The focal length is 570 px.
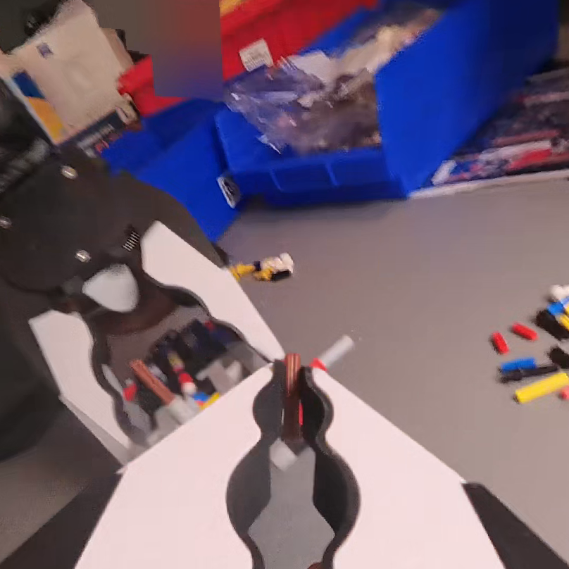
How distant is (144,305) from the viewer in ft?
1.100

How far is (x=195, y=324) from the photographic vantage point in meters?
0.324

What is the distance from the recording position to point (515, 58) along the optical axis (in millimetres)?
570

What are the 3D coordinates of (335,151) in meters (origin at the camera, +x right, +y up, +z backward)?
(0.047, 0.110, -0.556)

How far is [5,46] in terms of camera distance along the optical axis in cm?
560.5

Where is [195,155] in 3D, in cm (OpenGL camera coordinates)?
(-8.6, 11.5, -60.9)

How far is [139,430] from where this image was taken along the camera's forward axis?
285mm

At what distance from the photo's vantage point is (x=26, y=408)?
1.483 feet

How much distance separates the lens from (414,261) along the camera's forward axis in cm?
40.9

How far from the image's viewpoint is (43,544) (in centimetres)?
7.6

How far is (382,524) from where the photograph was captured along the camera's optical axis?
7.9cm
